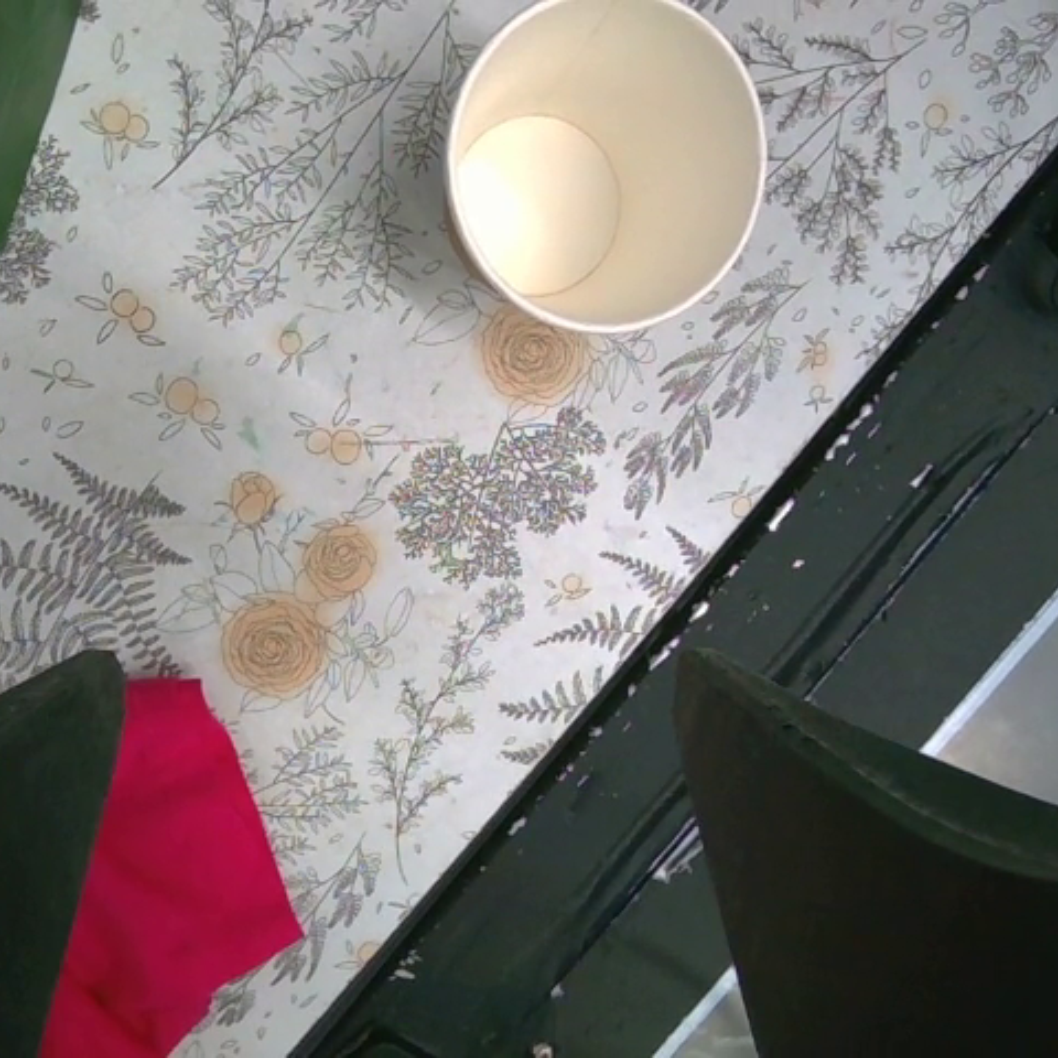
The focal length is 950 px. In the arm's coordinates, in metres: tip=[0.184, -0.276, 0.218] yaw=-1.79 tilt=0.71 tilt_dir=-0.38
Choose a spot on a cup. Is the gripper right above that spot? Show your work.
Cup: pixel (602, 148)
Going straight down, the gripper lands at: (338, 494)
Error right in the picture ≈ 0.093 m
Error up in the picture ≈ 0.121 m
Picture right, in the arm's axes = (cos(yaw), sin(yaw)) = (cos(-1.79), sin(-1.79)) = (-0.217, -0.976)
Picture up, in the arm's axes = (-sin(yaw), cos(yaw)) = (0.976, -0.217)
Move = error right × picture right + error up × picture up = 0.093 × (-0.217, -0.976) + 0.121 × (0.976, -0.217) = (0.098, -0.117) m
Target = tip + move = (0.184, -0.276) + (0.098, -0.117) = (0.282, -0.393) m
Length of the move = √(0.098² + (-0.117)²) = 0.153 m
Lined up (within 0.02 m)? 0.153 ≥ 0.02, so no
